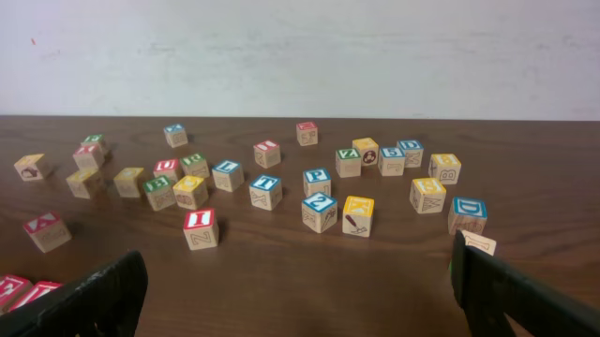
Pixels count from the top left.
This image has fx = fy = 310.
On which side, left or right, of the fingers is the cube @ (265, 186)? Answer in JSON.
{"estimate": "left"}
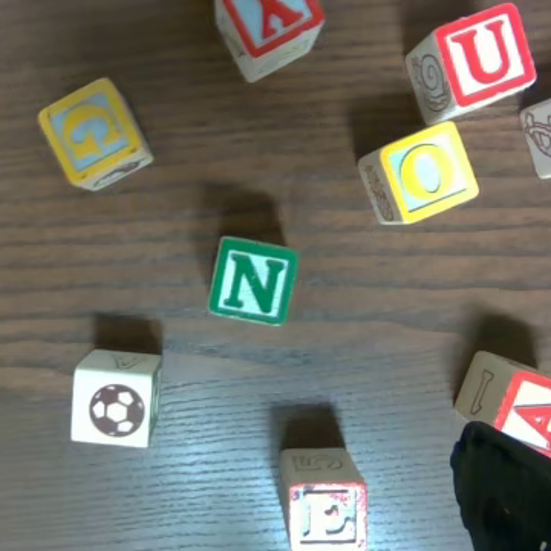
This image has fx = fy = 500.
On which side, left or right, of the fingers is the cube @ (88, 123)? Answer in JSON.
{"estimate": "left"}
